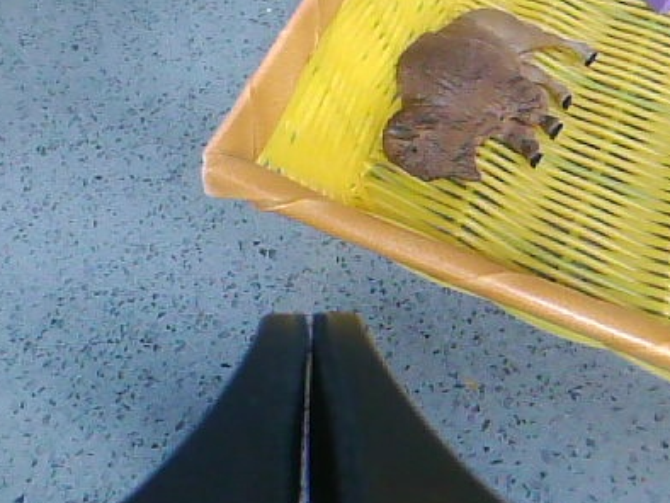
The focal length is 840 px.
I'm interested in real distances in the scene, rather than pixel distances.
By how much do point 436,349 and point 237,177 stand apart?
102 mm

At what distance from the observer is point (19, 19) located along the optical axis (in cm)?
34.5

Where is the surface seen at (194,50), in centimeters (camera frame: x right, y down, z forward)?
(-5.8, -8.4, 34.0)

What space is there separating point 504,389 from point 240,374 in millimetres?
196

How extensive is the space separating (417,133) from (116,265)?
0.116m

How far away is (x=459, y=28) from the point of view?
12.00 inches

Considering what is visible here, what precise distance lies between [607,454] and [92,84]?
9.11 inches

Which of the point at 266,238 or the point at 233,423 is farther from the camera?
the point at 266,238

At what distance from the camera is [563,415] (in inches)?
10.81

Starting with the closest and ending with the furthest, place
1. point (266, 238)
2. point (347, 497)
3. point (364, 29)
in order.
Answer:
point (347, 497) < point (364, 29) < point (266, 238)

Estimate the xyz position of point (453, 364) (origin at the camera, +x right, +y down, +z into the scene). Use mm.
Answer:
(39, 37, 282)

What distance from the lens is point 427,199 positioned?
0.965 feet

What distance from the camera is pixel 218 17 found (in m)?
0.348

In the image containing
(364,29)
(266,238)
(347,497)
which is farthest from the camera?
(266,238)

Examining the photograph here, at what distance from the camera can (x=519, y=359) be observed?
0.928 ft

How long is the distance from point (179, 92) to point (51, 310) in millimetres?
100

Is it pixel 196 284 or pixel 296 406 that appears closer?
pixel 296 406

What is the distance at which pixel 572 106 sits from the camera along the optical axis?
31.8cm

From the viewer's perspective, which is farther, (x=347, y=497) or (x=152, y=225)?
(x=152, y=225)

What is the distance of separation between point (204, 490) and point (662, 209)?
0.259 metres

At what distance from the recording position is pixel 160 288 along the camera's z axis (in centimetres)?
29.2

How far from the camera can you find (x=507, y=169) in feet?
0.987

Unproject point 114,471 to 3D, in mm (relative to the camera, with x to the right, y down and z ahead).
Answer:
(-68, 67, 265)
